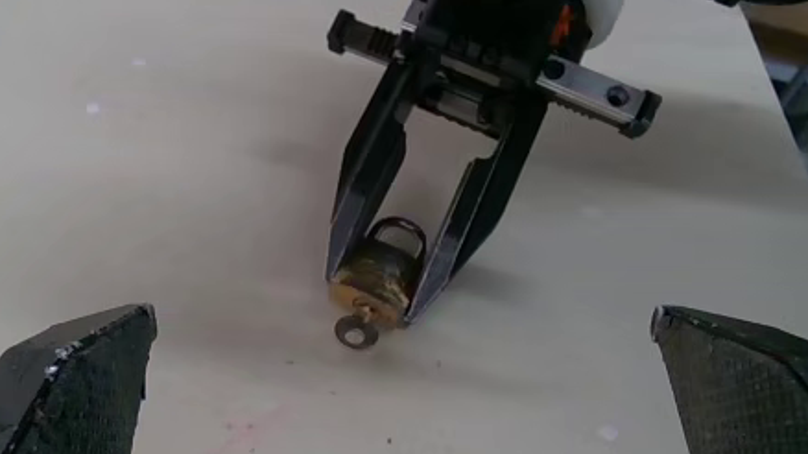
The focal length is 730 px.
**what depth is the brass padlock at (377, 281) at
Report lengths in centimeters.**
~20.3 centimeters

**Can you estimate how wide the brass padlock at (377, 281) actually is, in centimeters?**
~2.2 centimeters

